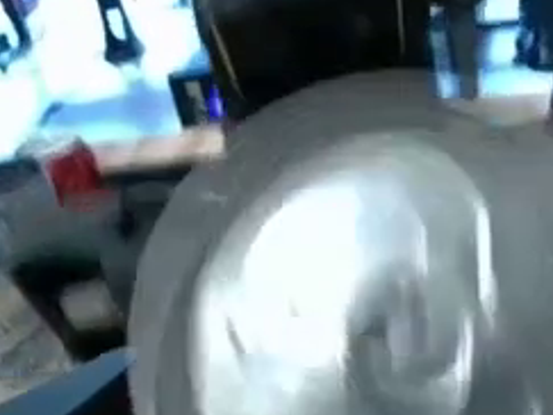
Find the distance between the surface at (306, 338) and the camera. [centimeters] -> 8.8 centimeters.
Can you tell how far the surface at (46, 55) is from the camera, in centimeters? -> 445.8 centimeters.
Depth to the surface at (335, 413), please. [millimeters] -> 84 millimeters.
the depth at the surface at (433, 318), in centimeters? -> 8.6 centimeters.
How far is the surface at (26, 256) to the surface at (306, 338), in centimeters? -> 12.9 centimeters.
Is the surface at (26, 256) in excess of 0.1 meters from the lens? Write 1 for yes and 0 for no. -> 1
